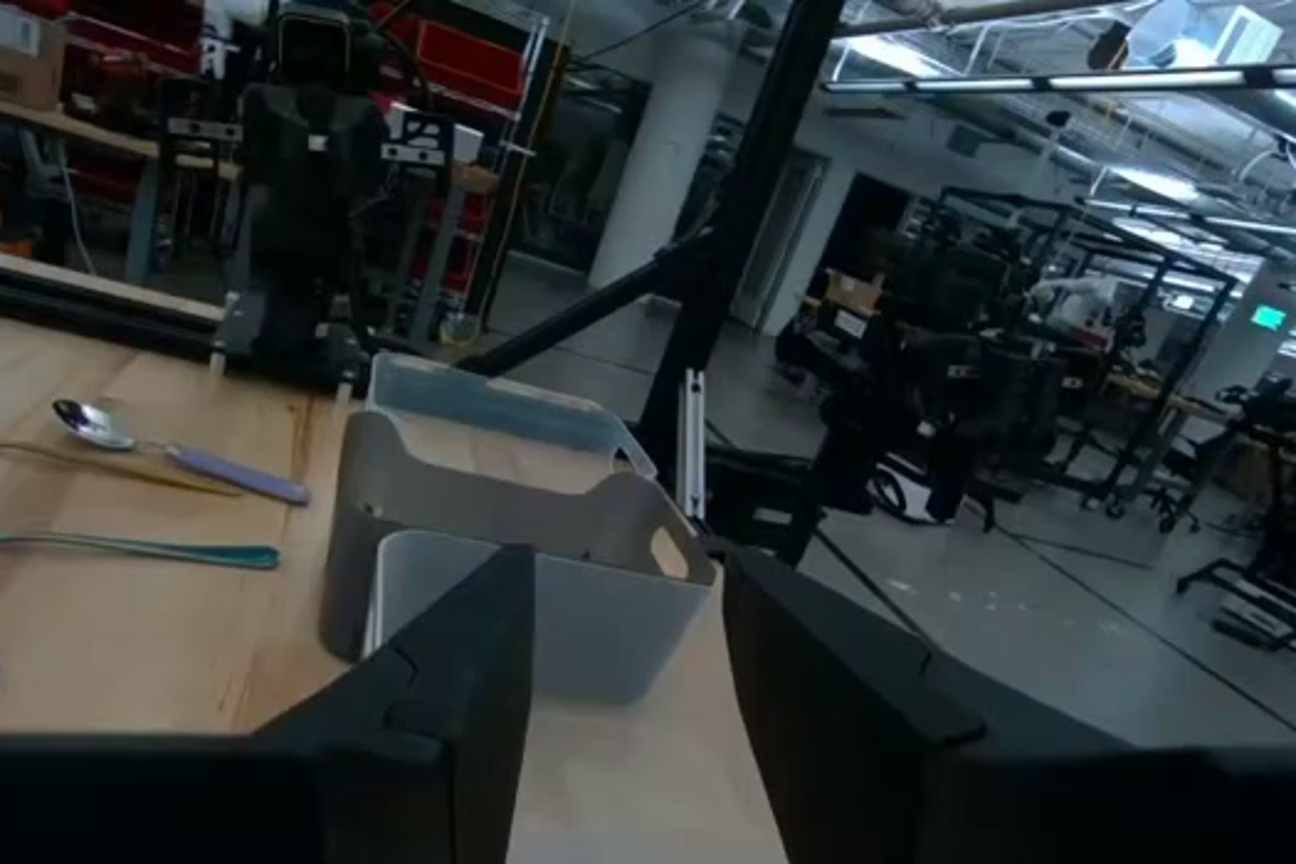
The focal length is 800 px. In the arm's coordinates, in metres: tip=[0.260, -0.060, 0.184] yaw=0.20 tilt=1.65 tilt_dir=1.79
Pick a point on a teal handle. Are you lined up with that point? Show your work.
Teal handle: at (238, 556)
Spot straight below the gripper: below the image
Offset right in the image ≈ -0.143 m
Offset up in the image ≈ 0.308 m
Image right, in the arm's axes = (cos(yaw), sin(yaw)) = (cos(0.20), sin(0.20)) = (0.980, 0.199)
Image up, in the arm's axes = (-sin(yaw), cos(yaw)) = (-0.199, 0.980)
Move = offset right * image right + offset up * image up = -0.143 * (0.980, 0.199) + 0.308 * (-0.199, 0.980) = (-0.201, 0.273) m
Goal = tip + move = (0.260, -0.060) + (-0.201, 0.273) = (0.059, 0.213) m
Length of the move = sqrt((-0.201)^2 + 0.273^2) = 0.339 m
Lined up (within 0.02 m)? 0.339 >= 0.02, so no
